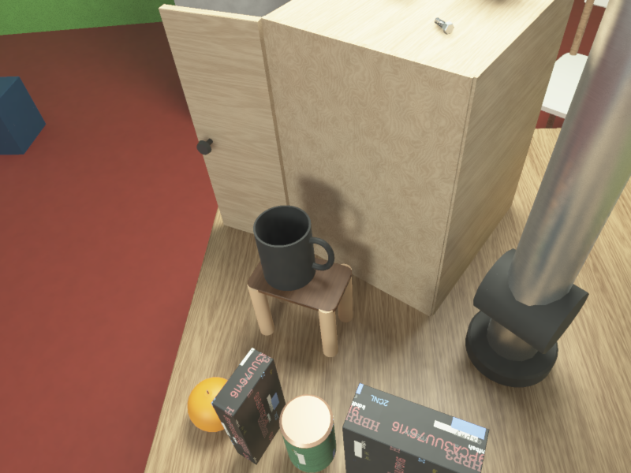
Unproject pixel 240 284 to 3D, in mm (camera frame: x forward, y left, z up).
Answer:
(972, 147, -96)

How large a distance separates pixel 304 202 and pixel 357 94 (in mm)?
292

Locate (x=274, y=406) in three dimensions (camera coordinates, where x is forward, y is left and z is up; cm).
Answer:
(71.8, 6.0, -24.8)

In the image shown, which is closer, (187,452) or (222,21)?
(222,21)

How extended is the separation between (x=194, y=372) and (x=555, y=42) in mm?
796

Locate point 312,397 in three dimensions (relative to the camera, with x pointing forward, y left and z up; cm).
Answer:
(68.9, 0.4, -22.5)

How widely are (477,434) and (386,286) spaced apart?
391 mm

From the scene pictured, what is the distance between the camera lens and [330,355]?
33.38 inches

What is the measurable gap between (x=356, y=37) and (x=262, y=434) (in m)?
0.564

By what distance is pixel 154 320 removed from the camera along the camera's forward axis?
71.46 inches

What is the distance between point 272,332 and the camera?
35.06 inches

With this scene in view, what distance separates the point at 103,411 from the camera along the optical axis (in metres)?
1.589

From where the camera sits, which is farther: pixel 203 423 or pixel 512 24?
pixel 203 423

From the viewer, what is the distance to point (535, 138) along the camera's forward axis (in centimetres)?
121.4

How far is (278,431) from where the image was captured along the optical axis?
2.529ft

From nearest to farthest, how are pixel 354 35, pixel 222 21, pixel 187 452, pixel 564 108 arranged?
pixel 354 35 < pixel 222 21 < pixel 187 452 < pixel 564 108

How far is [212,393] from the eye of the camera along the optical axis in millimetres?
741

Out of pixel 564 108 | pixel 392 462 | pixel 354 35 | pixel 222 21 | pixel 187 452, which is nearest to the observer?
pixel 392 462

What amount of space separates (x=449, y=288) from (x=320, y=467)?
0.389m

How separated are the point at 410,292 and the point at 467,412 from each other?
21.8 cm

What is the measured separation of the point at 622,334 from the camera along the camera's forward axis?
840 millimetres

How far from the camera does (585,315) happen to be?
870 millimetres

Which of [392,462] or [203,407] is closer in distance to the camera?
[392,462]
